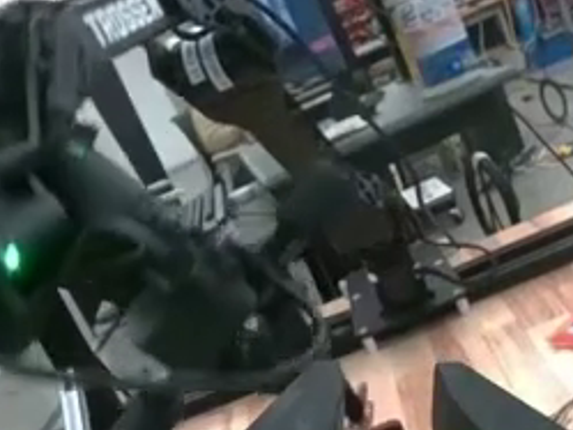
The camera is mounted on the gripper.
* **measured depth of the spot at <535, 104>:** 485.9 cm.
* **the spot at <535, 104> to the spot at <369, 320> straight line:** 441.5 cm.
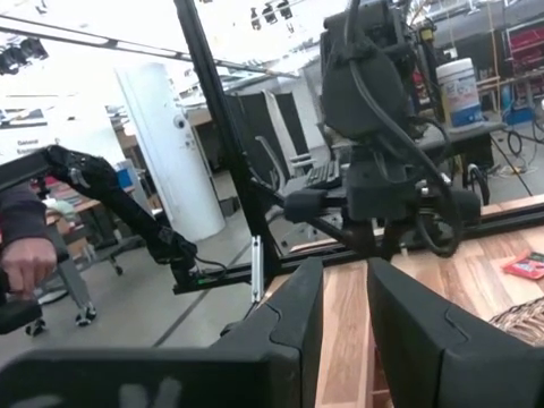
* **measured depth of the spot at <283, 294>:** 8.1 cm.
* **the spot at <397, 91> to the spot at <283, 294> straight line:** 22.9 cm.
